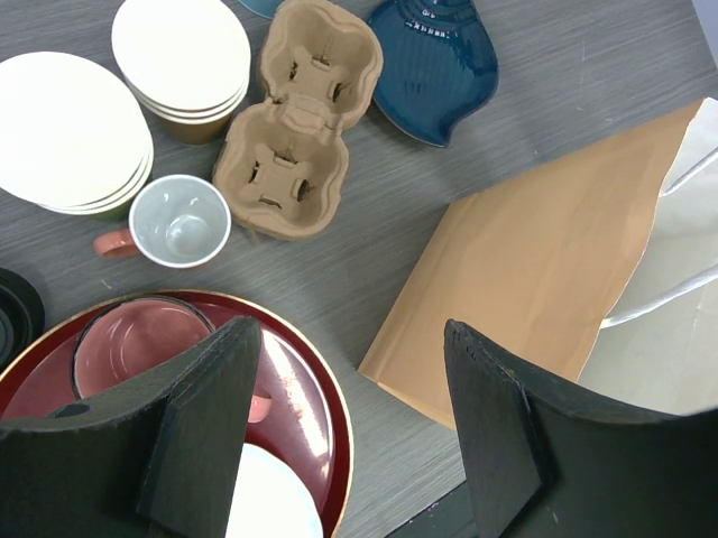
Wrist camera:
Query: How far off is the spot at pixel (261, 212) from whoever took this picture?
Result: 35.9 cm
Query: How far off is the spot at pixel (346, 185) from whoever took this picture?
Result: 45.0 cm
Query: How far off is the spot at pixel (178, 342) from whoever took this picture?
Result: 37.6 cm
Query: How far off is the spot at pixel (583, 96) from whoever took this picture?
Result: 56.1 cm
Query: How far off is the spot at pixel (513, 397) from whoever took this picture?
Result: 8.4 cm
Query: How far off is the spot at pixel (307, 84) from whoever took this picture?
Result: 42.5 cm
